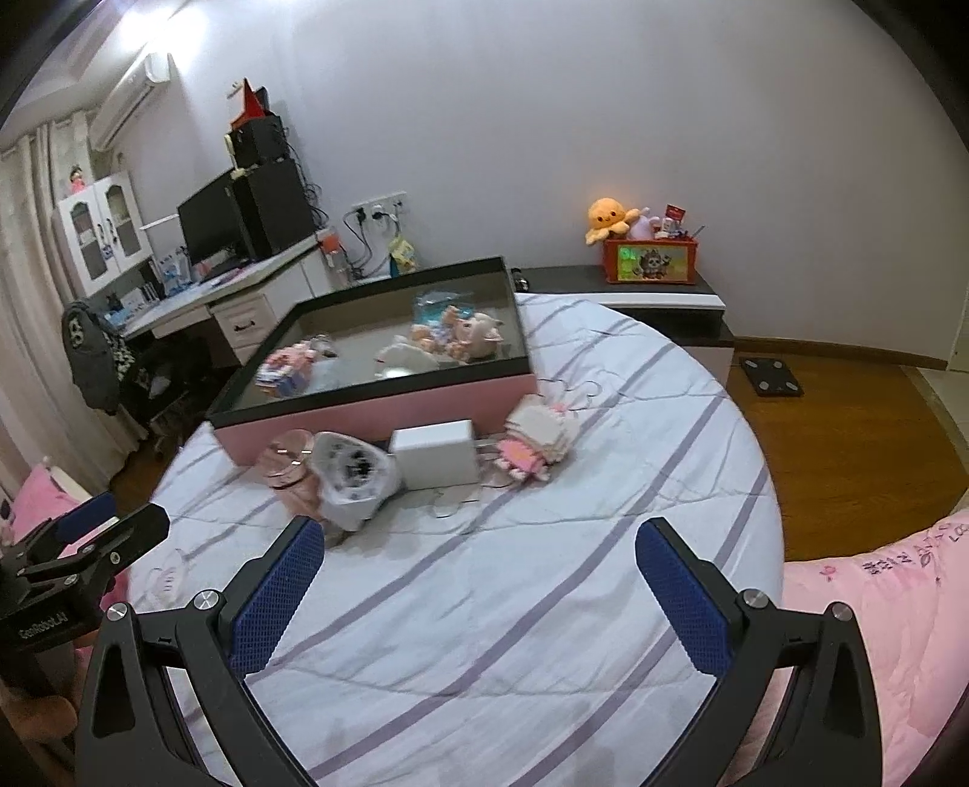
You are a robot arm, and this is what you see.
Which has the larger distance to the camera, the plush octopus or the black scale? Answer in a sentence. Measured from the camera, the farther of the plush octopus and the black scale is the black scale.
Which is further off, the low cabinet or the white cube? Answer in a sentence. Comparing how far the low cabinet and the white cube are from the camera, the farther is the low cabinet.
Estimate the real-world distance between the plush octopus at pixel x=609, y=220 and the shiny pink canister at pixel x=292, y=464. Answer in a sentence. A string stretched from the plush octopus to the shiny pink canister would measure 121.3 cm.
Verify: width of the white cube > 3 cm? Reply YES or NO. YES
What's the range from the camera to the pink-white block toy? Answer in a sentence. Looking through the camera, the pink-white block toy is about 22.6 cm away.
